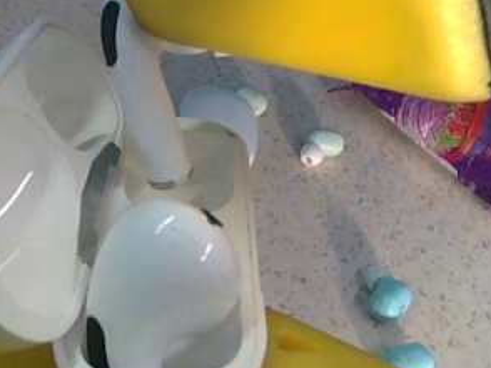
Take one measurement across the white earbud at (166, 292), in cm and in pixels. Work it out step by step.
Actual size ≈ 1.4 cm
Opposite edges: (90, 279), (234, 305)
Apparent size = √((234 − 90)² + (305 − 279)²) = 146 px
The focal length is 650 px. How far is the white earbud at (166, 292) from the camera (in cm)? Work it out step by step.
Distance from the camera = focal length × actual size ÷ apparent size = 650 × 1.4 ÷ 146 = 6.2 cm
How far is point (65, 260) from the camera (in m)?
0.066
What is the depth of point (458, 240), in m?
0.329
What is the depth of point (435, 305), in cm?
29.7
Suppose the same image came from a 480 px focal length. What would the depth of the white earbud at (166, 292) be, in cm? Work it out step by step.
Distance from the camera = focal length × actual size ÷ apparent size = 480 × 1.4 ÷ 146 = 4.6 cm
